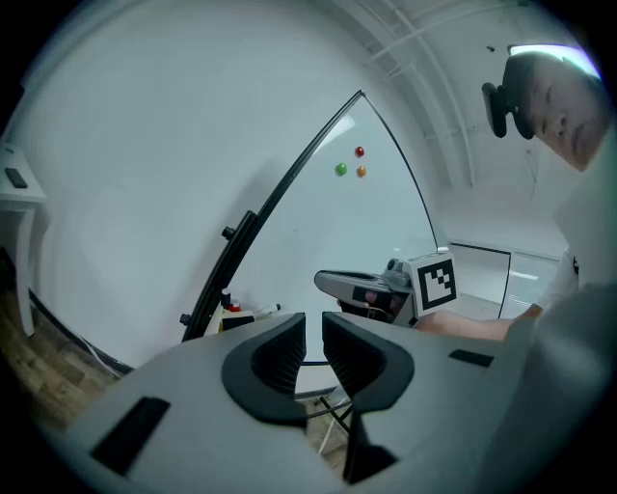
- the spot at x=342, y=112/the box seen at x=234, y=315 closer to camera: The box seen at x=234, y=315.
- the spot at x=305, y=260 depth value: 0.334m.
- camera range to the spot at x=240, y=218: 0.255m.
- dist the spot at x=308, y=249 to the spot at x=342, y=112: 0.401m.
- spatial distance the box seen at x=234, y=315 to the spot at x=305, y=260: 0.185m.
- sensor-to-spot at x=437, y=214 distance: 1.727m.
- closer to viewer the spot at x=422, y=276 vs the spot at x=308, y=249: The spot at x=422, y=276.
